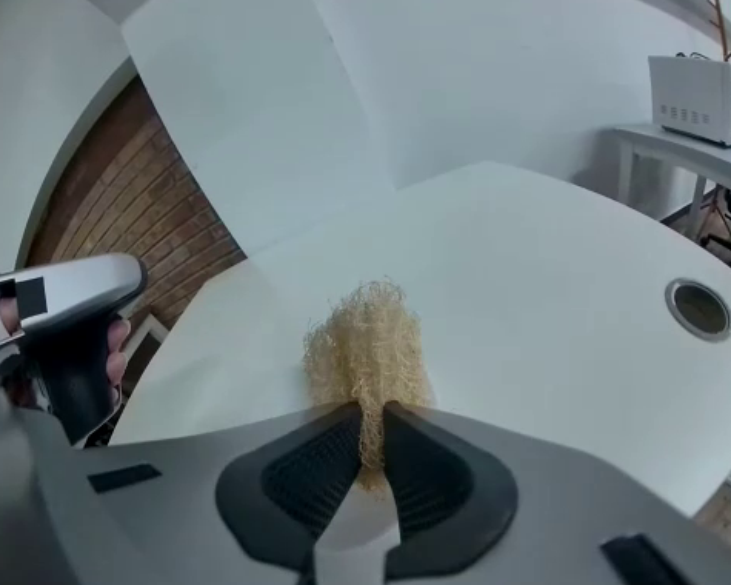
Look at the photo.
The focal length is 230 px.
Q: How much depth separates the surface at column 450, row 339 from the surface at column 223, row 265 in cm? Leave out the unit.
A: 58.8
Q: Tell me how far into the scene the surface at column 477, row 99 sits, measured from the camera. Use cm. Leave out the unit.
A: 49.2
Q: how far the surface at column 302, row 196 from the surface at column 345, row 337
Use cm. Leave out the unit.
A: 45.1
